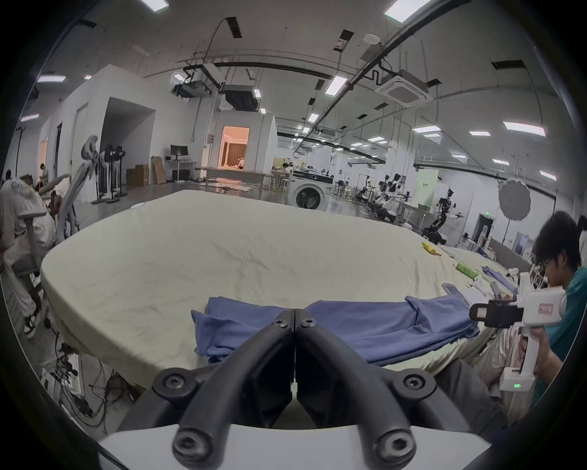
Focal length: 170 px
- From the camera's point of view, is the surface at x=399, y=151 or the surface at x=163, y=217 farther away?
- The surface at x=399, y=151
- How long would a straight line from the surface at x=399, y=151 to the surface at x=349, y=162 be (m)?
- 2.75 meters
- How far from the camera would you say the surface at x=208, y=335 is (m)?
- 0.20 meters
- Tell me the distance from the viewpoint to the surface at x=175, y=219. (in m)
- 0.59 meters
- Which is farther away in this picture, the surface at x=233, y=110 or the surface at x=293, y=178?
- The surface at x=233, y=110
